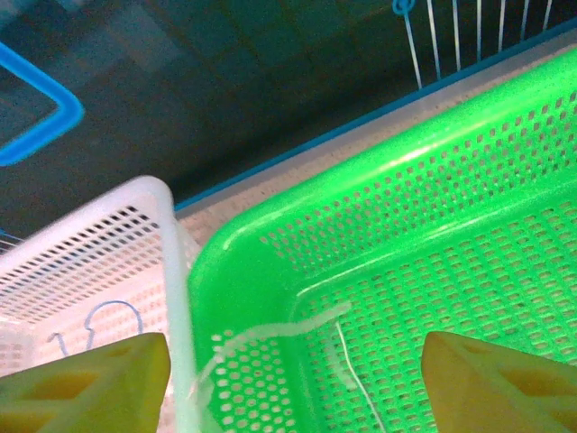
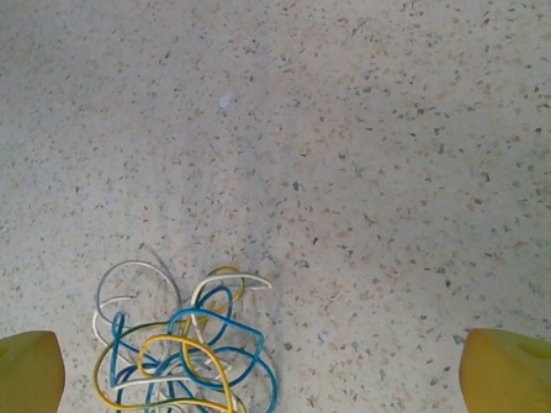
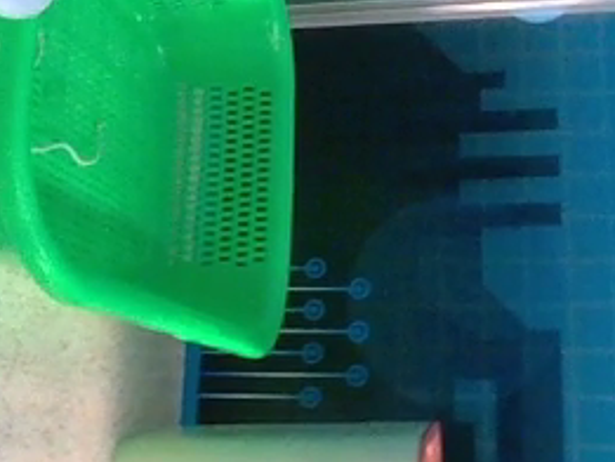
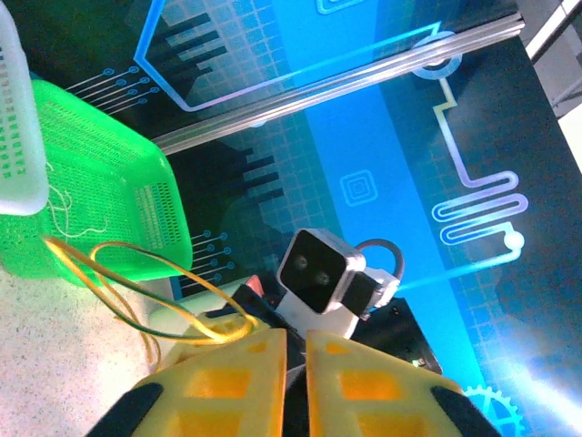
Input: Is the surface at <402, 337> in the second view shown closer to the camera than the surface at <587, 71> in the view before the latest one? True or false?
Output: true
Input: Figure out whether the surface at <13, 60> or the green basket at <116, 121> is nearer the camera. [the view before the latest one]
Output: the surface at <13, 60>
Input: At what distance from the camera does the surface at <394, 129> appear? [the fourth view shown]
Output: 835 millimeters
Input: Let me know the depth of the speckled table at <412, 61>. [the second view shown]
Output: 227 millimeters
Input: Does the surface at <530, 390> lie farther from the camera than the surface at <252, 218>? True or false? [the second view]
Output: false
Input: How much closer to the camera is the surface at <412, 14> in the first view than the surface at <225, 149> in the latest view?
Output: 624 millimeters
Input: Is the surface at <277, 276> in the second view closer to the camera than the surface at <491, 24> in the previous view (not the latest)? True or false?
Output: true
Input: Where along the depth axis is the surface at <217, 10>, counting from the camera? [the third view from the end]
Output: 294 millimeters
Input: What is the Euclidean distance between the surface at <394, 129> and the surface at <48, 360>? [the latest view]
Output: 779 millimeters
